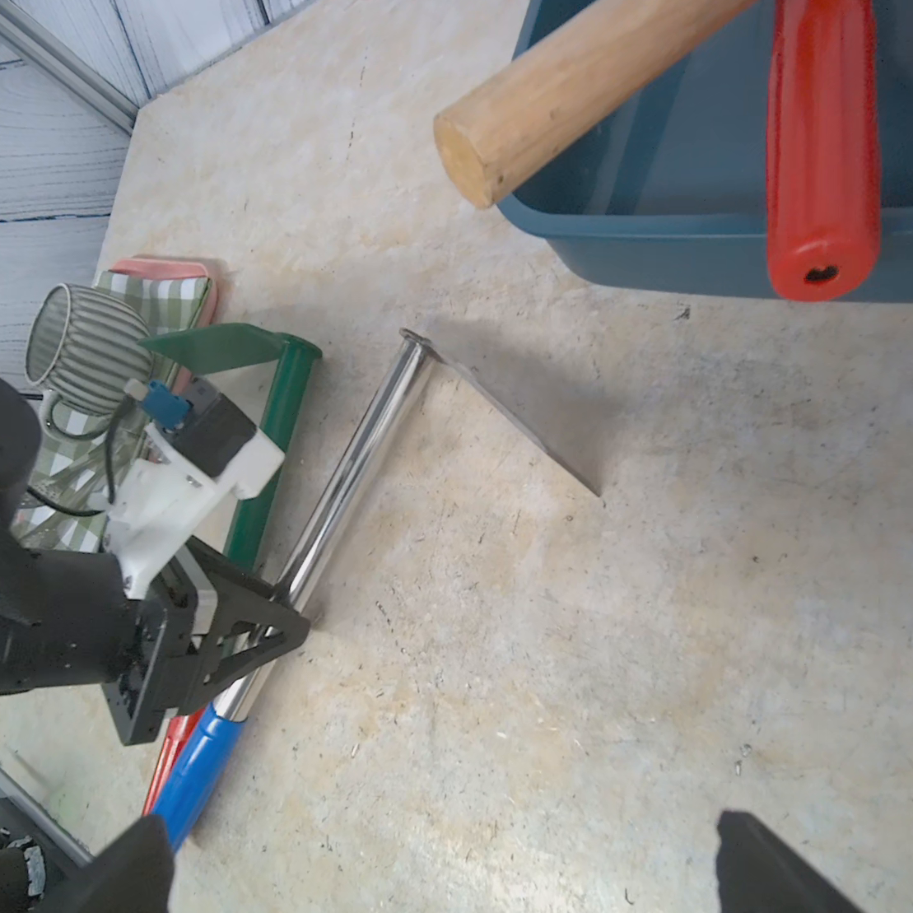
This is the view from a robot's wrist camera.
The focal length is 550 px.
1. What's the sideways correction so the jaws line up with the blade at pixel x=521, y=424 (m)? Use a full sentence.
Lining my fingers up with the blade at pixel x=521, y=424 takes a sideways move of 0.036 meters right.
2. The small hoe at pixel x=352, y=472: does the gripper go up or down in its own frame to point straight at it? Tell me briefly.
Move the gripper down.
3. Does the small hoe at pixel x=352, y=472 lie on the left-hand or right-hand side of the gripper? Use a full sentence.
The side of the gripper that the small hoe at pixel x=352, y=472 is on is the left.
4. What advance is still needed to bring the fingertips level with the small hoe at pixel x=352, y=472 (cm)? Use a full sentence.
Ignoring sideways offset, the small hoe at pixel x=352, y=472 is ahead of the fingertips along the tool axis by 23.8 centimeters.
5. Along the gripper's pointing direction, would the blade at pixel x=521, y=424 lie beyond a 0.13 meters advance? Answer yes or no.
Yes
